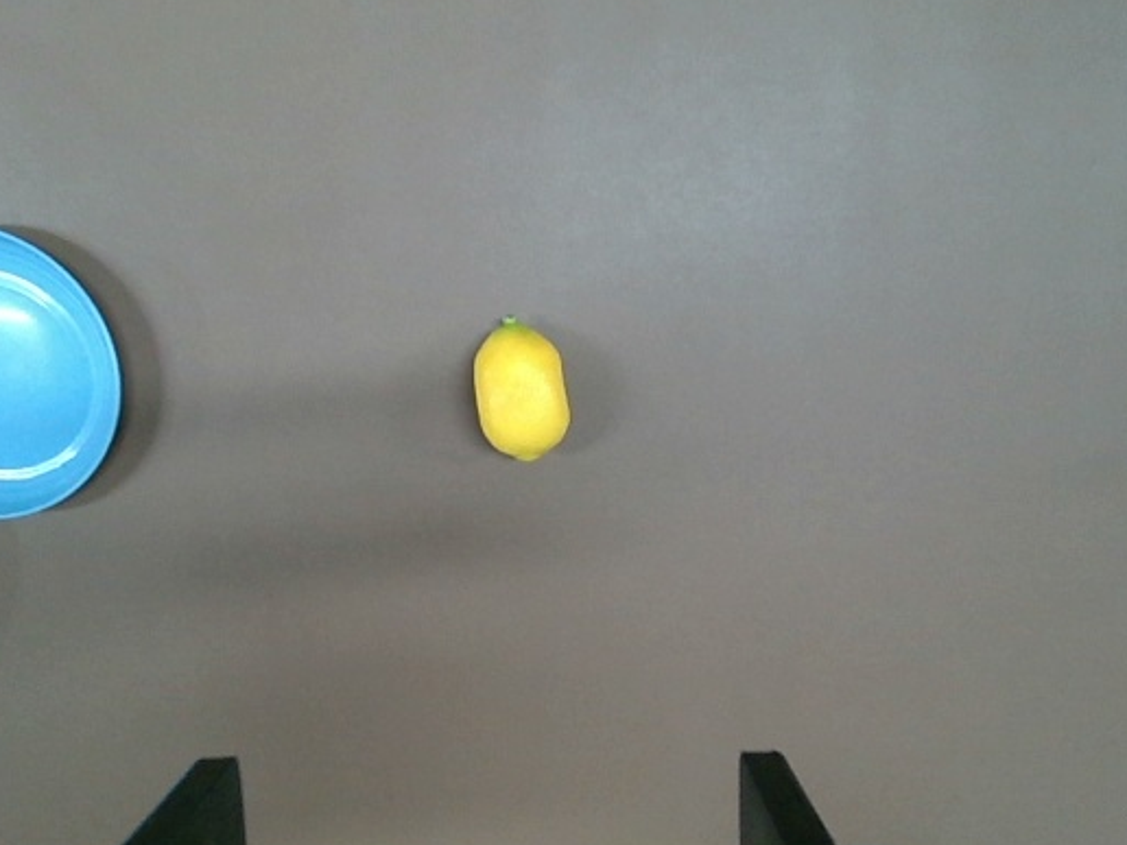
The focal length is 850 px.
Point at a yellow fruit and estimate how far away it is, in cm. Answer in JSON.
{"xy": [523, 398], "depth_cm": 52.4}
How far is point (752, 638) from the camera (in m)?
0.620
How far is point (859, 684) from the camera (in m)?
0.627
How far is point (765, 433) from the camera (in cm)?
58.5
